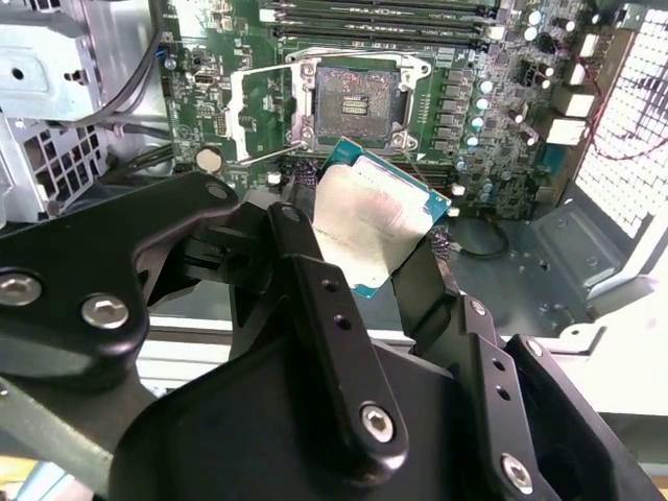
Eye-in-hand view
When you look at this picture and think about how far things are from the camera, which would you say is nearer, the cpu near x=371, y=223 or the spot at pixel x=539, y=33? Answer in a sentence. Of the cpu near x=371, y=223 and the spot at pixel x=539, y=33, the one in front from the camera's view is the cpu near x=371, y=223.
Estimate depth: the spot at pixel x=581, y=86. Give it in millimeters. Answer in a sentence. Relative to the camera, the spot at pixel x=581, y=86 sits at a depth of 280 millimeters.
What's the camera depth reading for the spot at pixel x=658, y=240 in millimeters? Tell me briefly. The depth of the spot at pixel x=658, y=240 is 217 millimeters.
